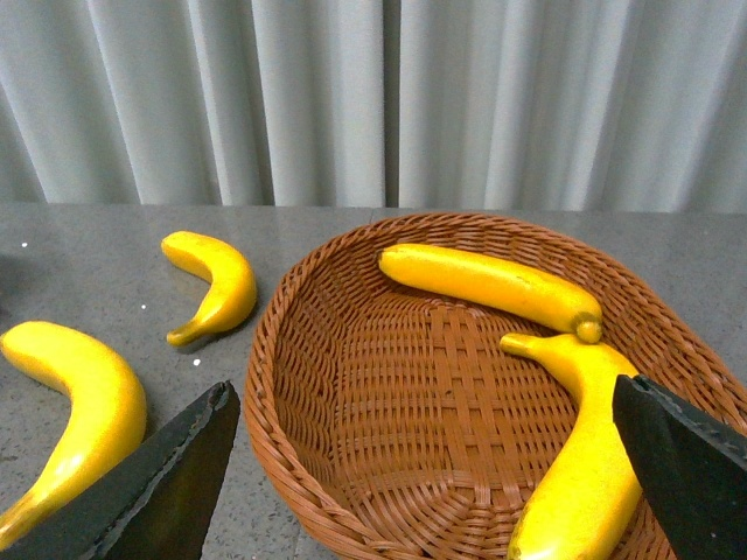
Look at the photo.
[request] Of the right or left border of the picture, which does the small banana at (206, 257) sit away from?
A) left
B) right
[reply] B
[request] Counting everything to the gripper's right as seen by the camera, is the small banana at (206, 257) one of the things counted?
A) yes
B) no
[reply] B
